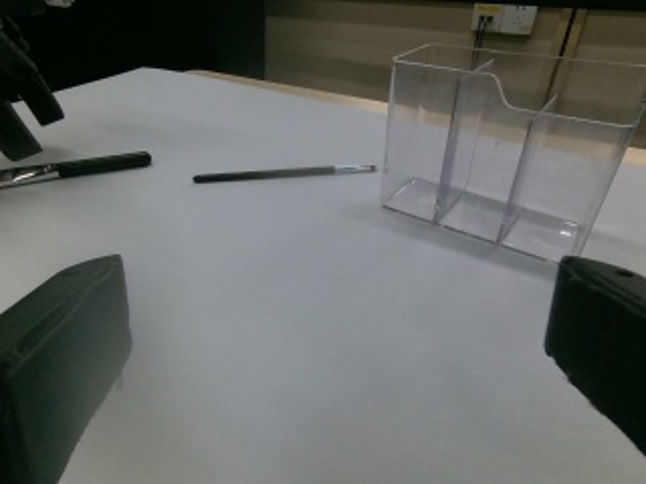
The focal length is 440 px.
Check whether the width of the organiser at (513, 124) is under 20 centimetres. Yep.
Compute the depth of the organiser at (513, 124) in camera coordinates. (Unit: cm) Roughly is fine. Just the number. 23
